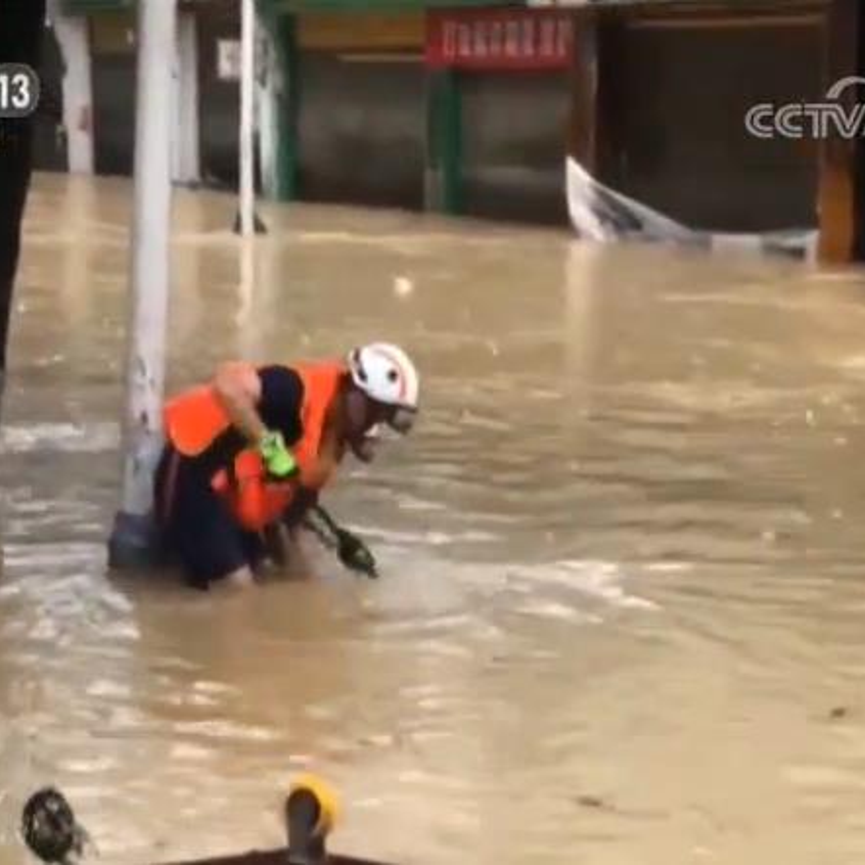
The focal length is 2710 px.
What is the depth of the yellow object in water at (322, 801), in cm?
438.3
